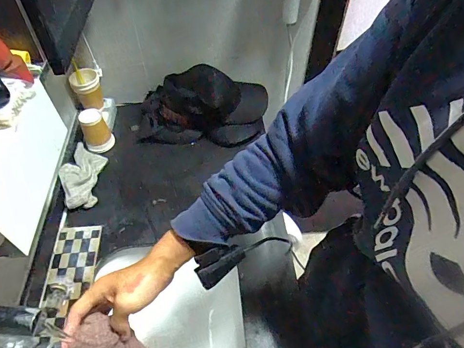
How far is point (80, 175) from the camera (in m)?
0.788
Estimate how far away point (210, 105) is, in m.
0.825
